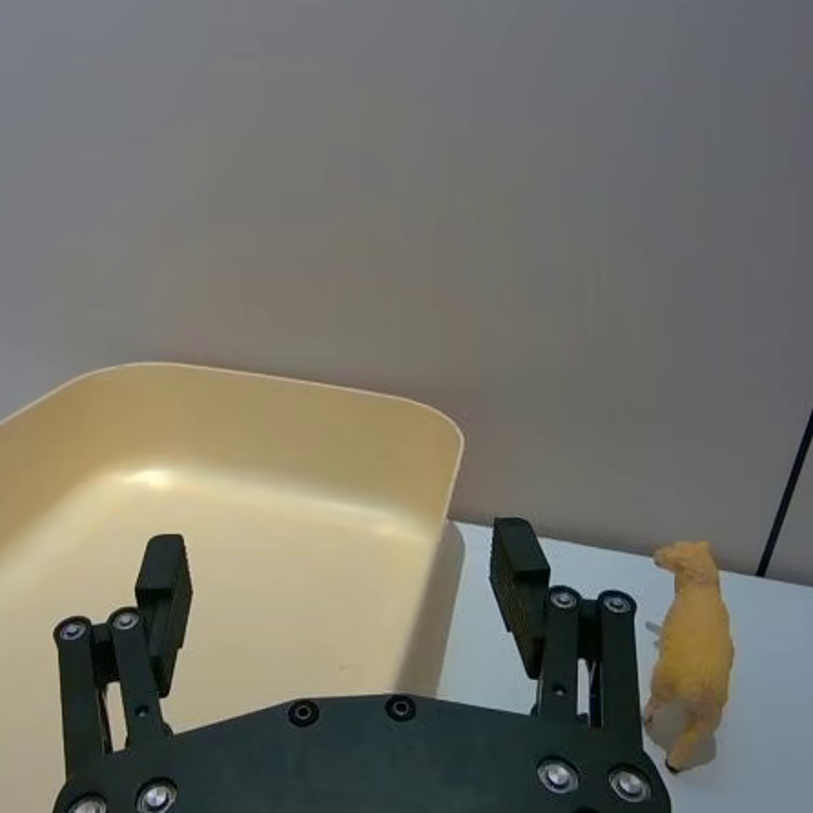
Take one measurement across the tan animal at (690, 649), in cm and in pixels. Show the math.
True size ≈ 10.2 cm
Opposite edges: (683, 768), (698, 541)
Size in pixels = sqrt((698 - 683)^2 + (768 - 541)^2) = 227 px
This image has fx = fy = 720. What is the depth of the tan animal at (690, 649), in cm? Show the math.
Depth = focal length * true size / size in pixels = 720 * 10.2 / 227 = 32.4 cm
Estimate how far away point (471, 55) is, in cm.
36.5
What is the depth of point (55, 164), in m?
0.45
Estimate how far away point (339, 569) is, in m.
0.42
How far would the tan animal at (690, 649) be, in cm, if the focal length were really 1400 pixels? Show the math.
Depth = focal length * true size / size in pixels = 1400 * 10.2 / 227 = 62.9 cm
